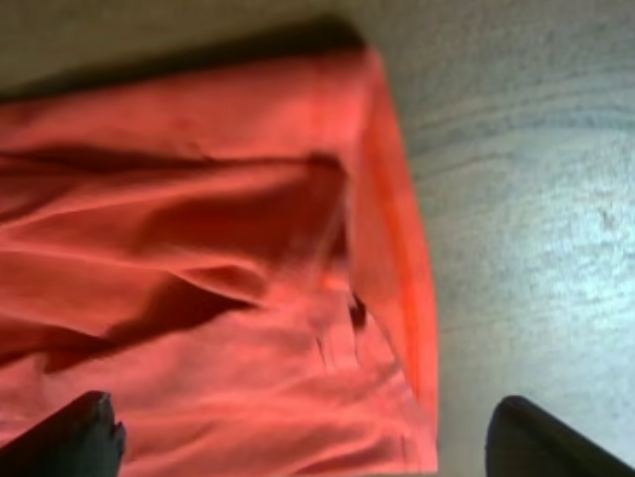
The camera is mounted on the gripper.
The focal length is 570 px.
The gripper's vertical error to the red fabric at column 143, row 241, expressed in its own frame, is 0.025 m down.
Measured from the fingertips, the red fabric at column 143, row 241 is 0.132 m away.
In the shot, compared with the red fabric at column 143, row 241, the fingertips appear lower.
